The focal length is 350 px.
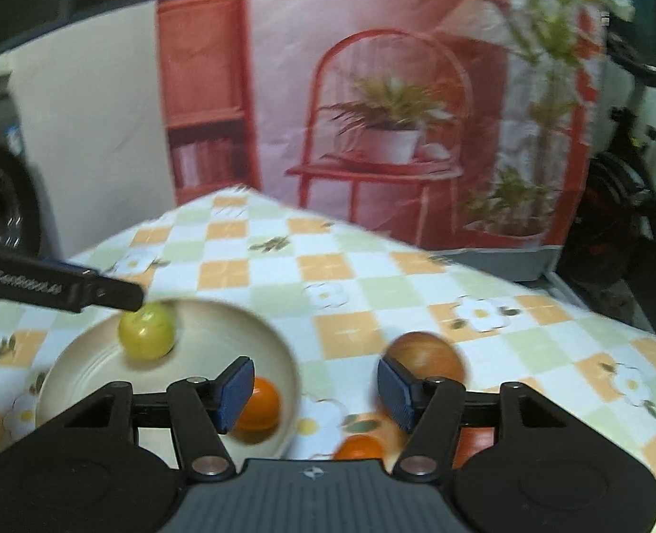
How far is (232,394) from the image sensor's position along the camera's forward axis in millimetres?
100

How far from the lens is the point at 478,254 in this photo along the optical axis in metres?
1.025

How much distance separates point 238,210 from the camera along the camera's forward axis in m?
0.522

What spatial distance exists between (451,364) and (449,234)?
2.752 feet

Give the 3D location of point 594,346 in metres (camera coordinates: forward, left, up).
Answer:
(0.277, -0.271, -0.078)

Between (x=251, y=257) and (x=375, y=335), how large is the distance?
18.0cm

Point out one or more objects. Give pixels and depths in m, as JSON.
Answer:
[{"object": "cream bowl", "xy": [202, 317], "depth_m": 0.284}, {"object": "orange", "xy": [261, 405], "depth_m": 0.196}]

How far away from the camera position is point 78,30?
72.5 centimetres

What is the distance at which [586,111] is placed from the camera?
813 mm

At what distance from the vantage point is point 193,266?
0.383 metres

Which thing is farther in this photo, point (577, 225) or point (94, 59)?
point (577, 225)

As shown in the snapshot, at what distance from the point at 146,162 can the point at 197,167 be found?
40.2cm

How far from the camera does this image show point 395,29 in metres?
0.664

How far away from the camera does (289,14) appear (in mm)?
616

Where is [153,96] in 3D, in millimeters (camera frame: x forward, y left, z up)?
(907, 532, 531)

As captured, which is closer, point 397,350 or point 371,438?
point 371,438

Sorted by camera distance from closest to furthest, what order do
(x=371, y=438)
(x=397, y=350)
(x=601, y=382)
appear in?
(x=371, y=438) → (x=397, y=350) → (x=601, y=382)

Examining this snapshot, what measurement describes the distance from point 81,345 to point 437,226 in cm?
89.8
